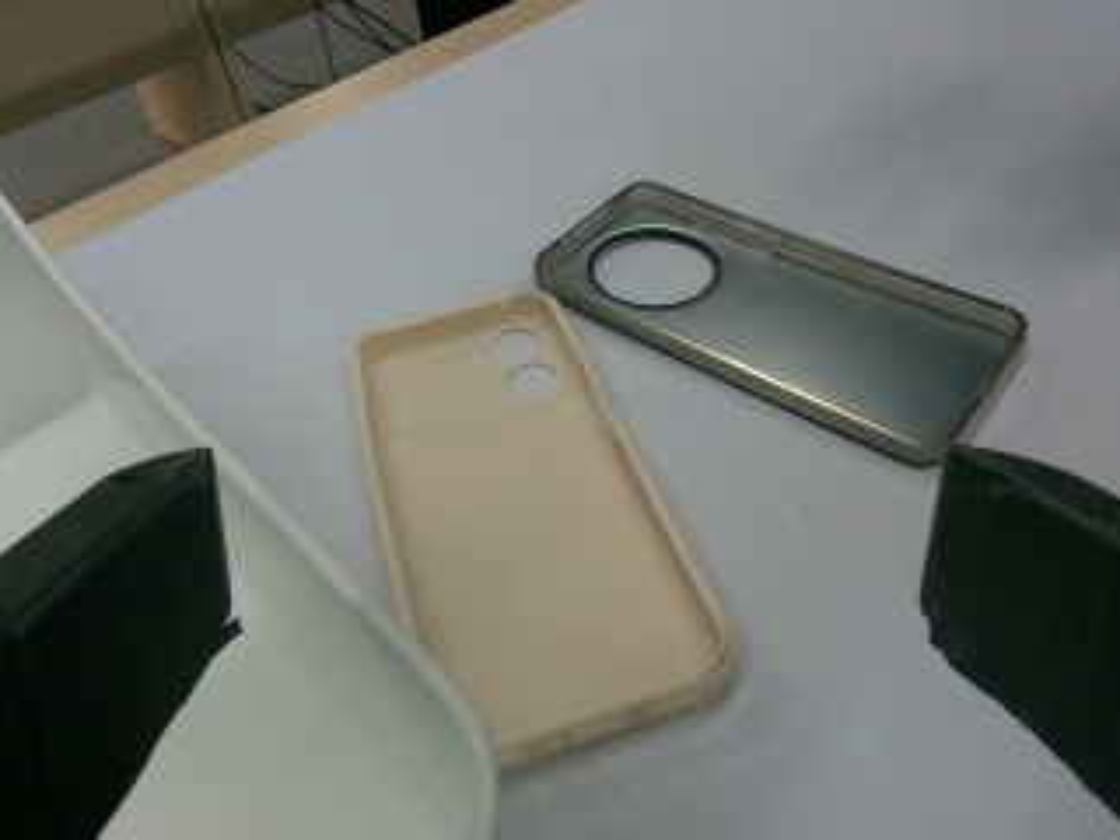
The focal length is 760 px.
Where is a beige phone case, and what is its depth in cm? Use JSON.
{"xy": [558, 603], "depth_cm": 21.3}
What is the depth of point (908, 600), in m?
0.203
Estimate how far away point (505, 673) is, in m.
0.200
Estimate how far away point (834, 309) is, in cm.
28.7
